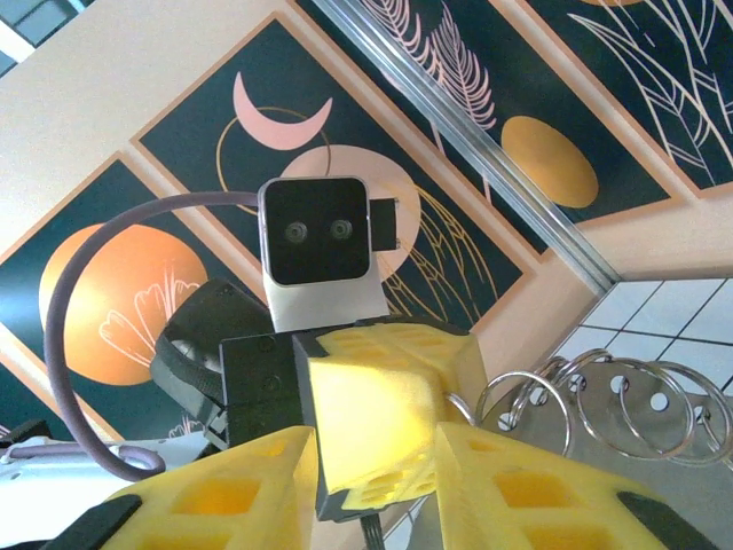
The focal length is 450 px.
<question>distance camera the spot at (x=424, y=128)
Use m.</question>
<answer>0.777 metres</answer>
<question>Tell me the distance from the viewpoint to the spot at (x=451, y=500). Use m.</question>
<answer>0.076 metres</answer>
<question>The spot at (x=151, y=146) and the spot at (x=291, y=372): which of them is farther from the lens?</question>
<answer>the spot at (x=151, y=146)</answer>
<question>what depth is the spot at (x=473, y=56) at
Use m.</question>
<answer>0.629 metres</answer>
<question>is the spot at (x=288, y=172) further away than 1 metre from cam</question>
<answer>no</answer>
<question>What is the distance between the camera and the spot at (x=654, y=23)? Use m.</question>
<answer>0.405 metres</answer>
